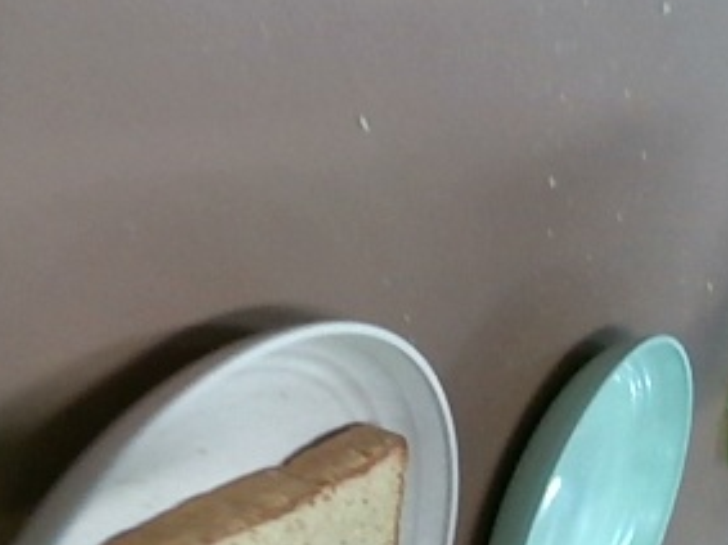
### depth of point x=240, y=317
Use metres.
~0.274m

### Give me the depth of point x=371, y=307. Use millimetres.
~328mm

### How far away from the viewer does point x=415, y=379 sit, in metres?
~0.323m

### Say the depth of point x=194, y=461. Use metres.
~0.266m

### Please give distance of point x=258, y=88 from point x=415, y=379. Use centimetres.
~11.4cm

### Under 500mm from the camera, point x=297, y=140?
yes

